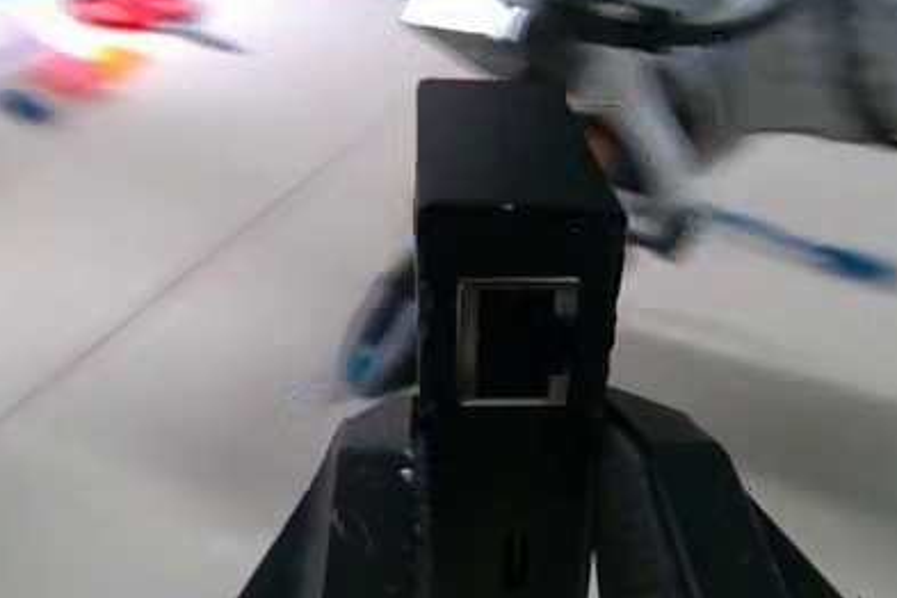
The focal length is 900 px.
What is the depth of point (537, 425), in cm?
8.9
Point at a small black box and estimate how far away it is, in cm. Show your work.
Position in the image: (519, 217)
Opposite edges: (421, 365), (608, 365)
Size in pixels = 608 - 421 = 187 px
Physical size ≈ 1.8 cm
Distance = focal length × physical size / size in pixels = 900 × 1.8 / 187 = 8.7 cm
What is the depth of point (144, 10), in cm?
63.9
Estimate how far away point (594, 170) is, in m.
0.095
